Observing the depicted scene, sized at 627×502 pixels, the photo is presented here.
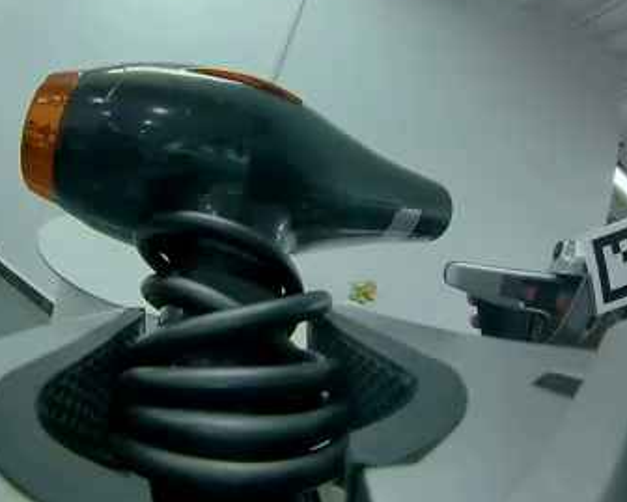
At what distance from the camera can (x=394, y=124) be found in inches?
43.00

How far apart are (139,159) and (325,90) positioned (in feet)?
3.660

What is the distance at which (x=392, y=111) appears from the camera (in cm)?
107.9

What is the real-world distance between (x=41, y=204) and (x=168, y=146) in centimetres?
151.6

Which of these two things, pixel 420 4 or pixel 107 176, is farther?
pixel 420 4

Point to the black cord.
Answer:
[224,376]

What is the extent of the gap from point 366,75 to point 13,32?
76.33 inches

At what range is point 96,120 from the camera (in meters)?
0.073

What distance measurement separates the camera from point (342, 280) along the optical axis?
47.41 inches

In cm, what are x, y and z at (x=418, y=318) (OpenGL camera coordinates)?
(46.6, -30.2, -130.6)

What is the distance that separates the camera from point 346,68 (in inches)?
39.62

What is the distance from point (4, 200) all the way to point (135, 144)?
5.724 ft

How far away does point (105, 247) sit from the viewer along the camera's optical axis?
663 millimetres

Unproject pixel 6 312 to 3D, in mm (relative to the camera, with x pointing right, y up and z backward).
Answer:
(-1469, -436, -916)

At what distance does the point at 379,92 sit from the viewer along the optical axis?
1.051 meters

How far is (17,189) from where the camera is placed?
905 mm

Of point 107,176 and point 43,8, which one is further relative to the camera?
point 43,8

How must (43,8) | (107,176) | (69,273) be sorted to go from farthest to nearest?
1. (43,8)
2. (69,273)
3. (107,176)
